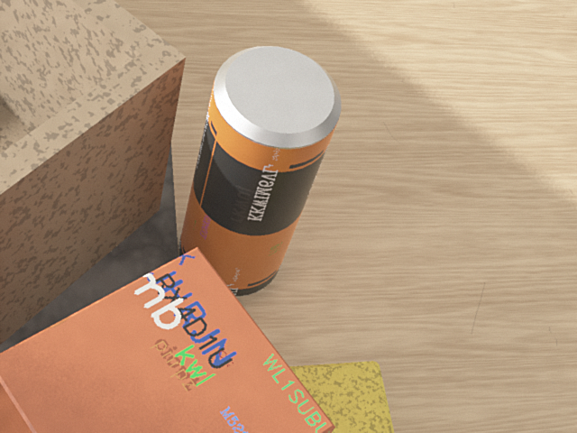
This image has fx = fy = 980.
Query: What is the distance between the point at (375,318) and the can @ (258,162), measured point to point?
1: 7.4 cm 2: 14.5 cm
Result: 2
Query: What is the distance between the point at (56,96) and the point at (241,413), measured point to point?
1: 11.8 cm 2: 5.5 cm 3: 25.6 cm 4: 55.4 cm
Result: 3
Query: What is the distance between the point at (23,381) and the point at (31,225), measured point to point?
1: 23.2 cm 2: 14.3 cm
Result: 2
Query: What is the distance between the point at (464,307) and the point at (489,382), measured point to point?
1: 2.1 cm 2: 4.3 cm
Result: 2
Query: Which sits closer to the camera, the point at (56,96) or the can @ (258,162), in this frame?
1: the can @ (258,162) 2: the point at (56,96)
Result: 1
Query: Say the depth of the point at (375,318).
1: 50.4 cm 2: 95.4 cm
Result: 1
